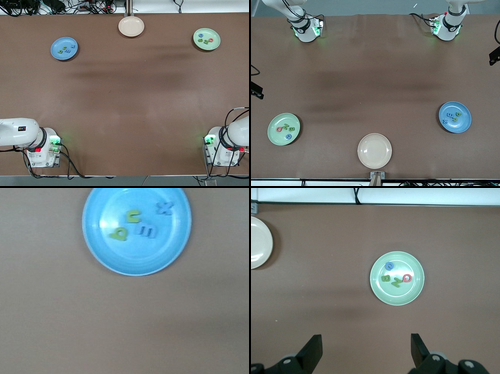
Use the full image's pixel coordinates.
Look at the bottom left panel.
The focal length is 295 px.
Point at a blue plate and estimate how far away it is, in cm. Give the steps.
Position in the image: (134, 258)
Opposite edges: (82, 221), (191, 221)
Span in the image = 191 - 82 = 109 px
Real span ≈ 20.3 cm
Distance from the camera = focal length * real span / span in the image = 295 * 20.3 / 109 = 54.9 cm
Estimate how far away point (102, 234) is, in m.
0.570
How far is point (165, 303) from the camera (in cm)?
59.4
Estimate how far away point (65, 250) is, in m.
0.587
